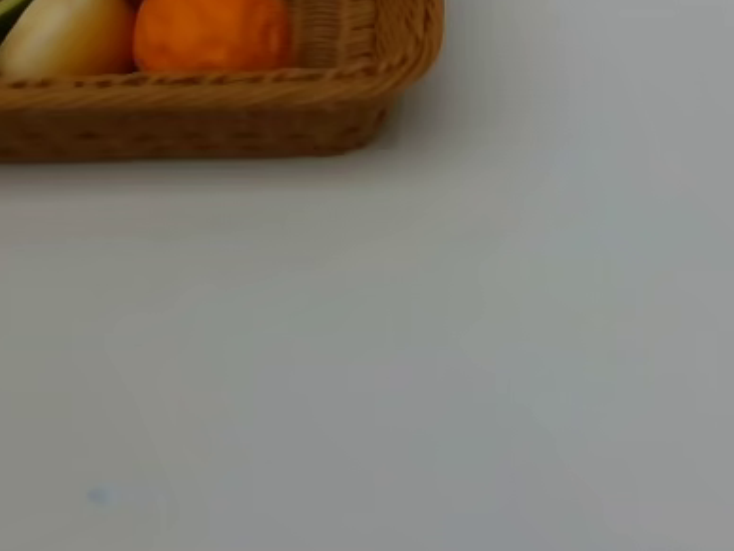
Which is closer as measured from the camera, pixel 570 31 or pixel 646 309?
pixel 646 309

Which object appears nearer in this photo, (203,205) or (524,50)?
(203,205)

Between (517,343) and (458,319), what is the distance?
2.6 centimetres

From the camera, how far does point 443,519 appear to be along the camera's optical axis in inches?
15.81

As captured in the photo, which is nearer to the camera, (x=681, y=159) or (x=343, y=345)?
(x=343, y=345)

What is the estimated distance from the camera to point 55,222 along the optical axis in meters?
0.516

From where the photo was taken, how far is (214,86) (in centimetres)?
46.7

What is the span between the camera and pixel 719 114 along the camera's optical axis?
1.767ft

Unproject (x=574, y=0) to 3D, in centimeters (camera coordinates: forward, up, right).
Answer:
(60.9, 14.7, 11.1)

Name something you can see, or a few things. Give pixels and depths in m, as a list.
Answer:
- light basket [110,118]: 0.492 m

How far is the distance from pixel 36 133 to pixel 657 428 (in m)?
0.291

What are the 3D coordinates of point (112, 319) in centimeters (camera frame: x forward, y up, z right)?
(47.5, -1.8, -10.6)

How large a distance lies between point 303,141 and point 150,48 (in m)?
0.079

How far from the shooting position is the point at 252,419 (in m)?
0.436

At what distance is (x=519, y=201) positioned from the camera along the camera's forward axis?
1.665 feet

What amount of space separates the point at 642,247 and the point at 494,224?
0.208 feet

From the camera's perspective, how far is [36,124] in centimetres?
49.4

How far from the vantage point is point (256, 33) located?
1.653 ft
